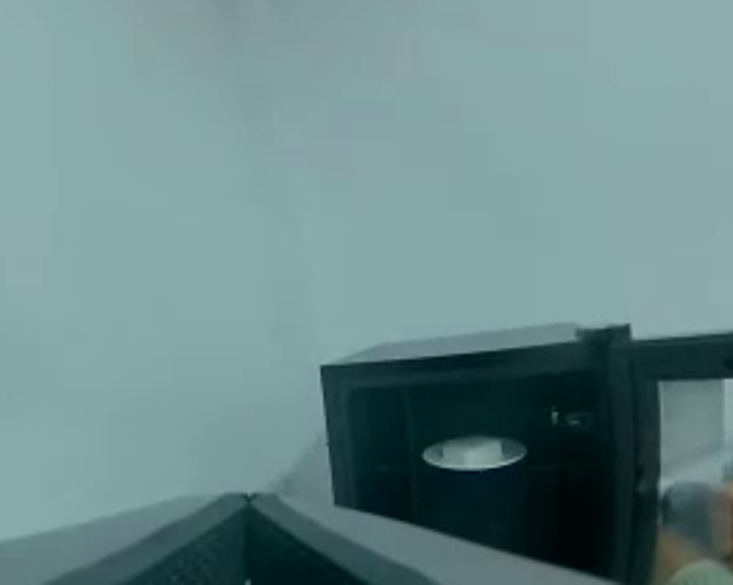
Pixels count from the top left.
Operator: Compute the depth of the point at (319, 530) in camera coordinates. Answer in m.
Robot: It's about 0.090 m away.
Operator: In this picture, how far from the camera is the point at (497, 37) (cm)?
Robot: The camera is 98.8 cm from the point at (497, 37).
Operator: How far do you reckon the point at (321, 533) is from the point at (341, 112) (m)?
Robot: 1.151 m
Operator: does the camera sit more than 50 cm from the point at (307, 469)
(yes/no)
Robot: Yes
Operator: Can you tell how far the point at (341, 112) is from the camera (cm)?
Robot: Depth: 110.2 cm.
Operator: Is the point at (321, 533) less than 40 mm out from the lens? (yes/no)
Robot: No
